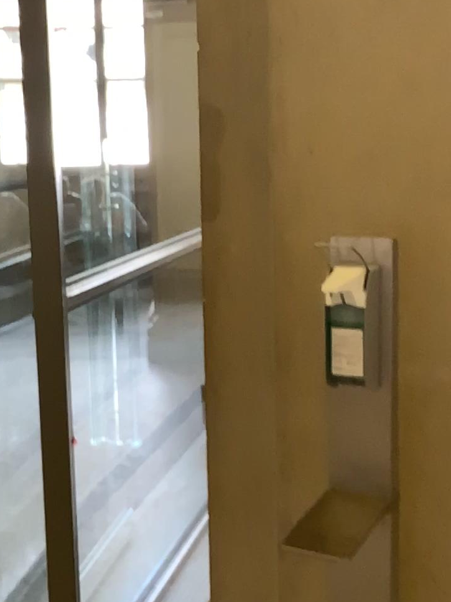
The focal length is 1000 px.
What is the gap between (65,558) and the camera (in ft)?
8.58

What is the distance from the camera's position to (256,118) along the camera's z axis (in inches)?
93.8

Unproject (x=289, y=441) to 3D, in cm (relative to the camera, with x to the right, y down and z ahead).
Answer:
(15, 33, 235)

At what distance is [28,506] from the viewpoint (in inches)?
163

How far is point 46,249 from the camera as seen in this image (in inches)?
98.8

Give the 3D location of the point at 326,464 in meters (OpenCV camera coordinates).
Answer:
(0.21, 0.33, 2.06)

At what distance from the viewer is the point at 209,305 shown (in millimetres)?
2535

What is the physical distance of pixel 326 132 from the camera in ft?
7.07

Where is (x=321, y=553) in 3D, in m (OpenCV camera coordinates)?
(0.18, 0.48, 1.91)

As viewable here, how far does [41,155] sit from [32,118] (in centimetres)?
9

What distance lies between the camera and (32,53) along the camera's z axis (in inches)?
93.8

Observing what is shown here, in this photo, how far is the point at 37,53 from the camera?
7.89ft

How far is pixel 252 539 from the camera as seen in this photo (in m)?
2.56

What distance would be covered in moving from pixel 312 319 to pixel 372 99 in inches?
18.7
